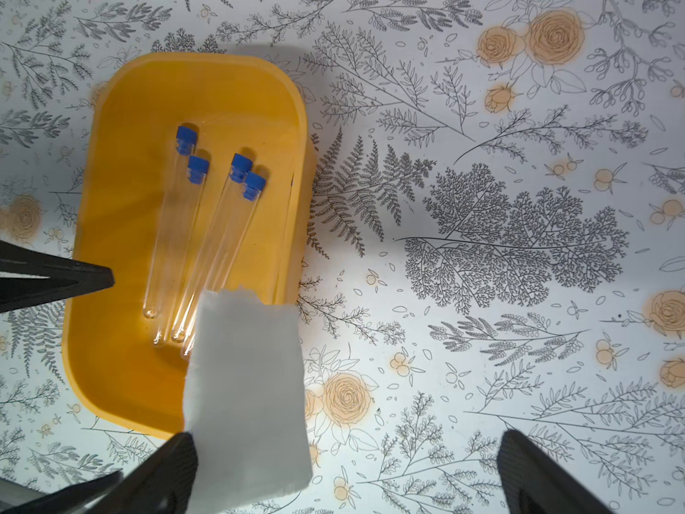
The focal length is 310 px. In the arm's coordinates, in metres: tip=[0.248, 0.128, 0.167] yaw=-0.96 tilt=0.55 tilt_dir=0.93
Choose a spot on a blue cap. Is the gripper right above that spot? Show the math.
Blue cap: pixel (253, 181)
Where the gripper would land: (381, 351)
Gap right in the picture ≈ -0.105 m
Gap up in the picture ≈ 0.129 m
Picture right, in the arm's axes = (cos(yaw), sin(yaw)) = (cos(-0.96), sin(-0.96)) = (0.574, -0.819)
Picture up, in the arm's axes = (-sin(yaw), cos(yaw)) = (0.819, 0.574)
Move = gap right · picture right + gap up · picture up = -0.105 · (0.574, -0.819) + 0.129 · (0.819, 0.574) = (0.045, 0.160) m
New position = tip + move = (0.248, 0.128) + (0.045, 0.160) = (0.293, 0.288) m
Distance to move = √(0.045² + 0.160²) = 0.166 m
Lined up (within 0.02 m)? 0.166 ≥ 0.02, so no
